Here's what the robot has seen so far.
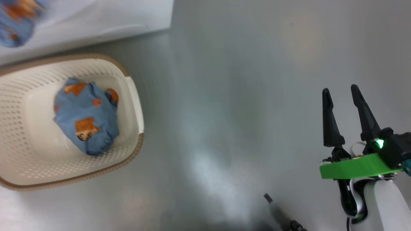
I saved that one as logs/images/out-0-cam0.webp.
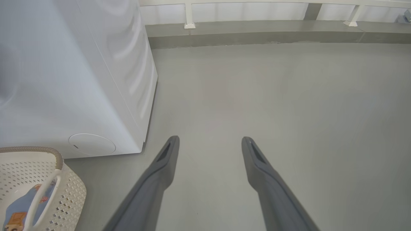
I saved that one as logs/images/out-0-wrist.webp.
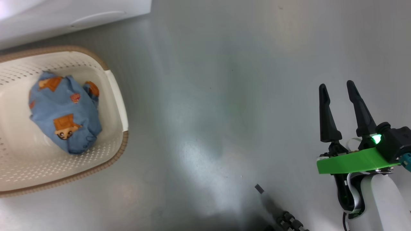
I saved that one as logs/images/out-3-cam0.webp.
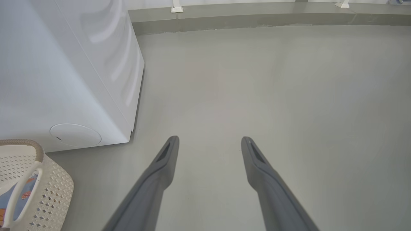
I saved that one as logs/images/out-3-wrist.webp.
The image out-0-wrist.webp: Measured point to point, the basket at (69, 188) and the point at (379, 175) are 79.7 centimetres apart.
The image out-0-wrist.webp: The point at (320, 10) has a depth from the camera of 107.3 centimetres.
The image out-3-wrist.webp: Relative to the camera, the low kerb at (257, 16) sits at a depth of 90.5 centimetres.
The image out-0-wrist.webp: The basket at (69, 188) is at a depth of 33.6 centimetres.
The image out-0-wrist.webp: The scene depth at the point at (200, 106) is 62.4 centimetres.
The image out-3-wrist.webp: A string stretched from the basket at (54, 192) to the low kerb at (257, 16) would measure 115.6 centimetres.
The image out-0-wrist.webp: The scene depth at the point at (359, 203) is 37.8 centimetres.
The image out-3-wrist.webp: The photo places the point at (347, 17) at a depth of 93.9 centimetres.
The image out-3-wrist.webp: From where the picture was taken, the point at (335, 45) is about 80.7 centimetres away.
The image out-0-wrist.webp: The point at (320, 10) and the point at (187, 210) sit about 151.4 centimetres from each other.
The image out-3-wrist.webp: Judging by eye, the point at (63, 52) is 23.5 centimetres from the camera.
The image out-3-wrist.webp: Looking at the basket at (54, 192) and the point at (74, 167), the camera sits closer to the basket at (54, 192).
